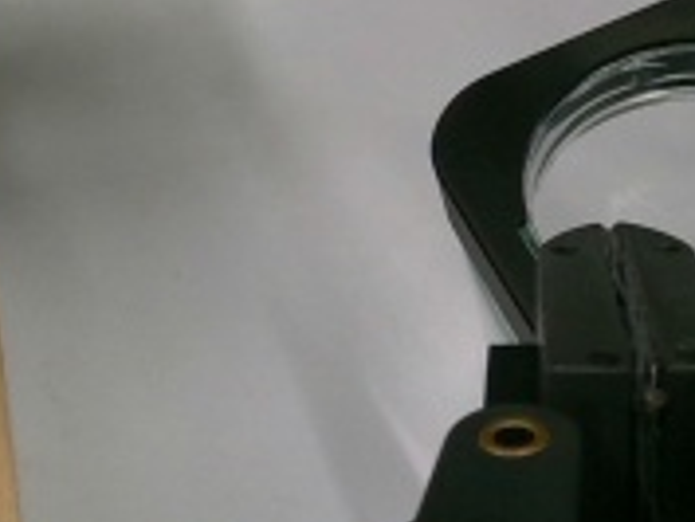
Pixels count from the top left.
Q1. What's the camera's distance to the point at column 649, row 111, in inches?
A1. The point at column 649, row 111 sits about 6.0 in away.

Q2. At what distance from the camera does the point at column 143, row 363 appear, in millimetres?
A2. The camera is 230 mm from the point at column 143, row 363.

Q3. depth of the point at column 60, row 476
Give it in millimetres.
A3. It's roughly 217 mm from the lens.

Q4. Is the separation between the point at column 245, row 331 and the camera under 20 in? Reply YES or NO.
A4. YES

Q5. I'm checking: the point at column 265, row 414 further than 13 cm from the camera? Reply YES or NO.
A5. YES

